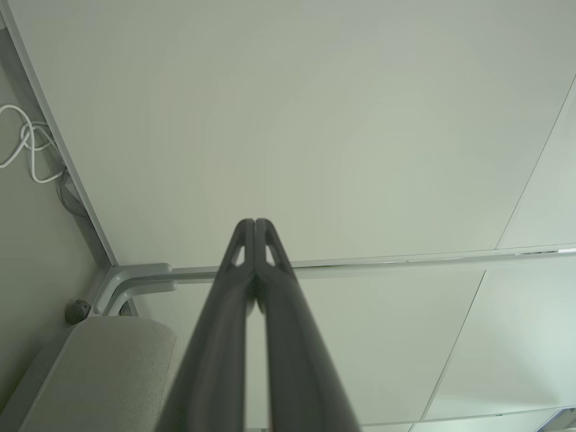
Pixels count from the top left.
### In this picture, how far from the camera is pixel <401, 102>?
67 cm.

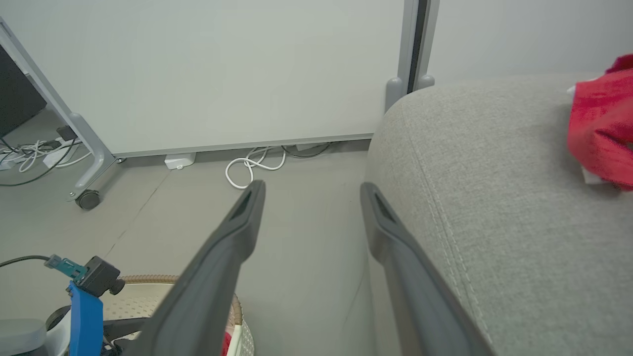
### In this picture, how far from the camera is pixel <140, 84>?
65 cm.

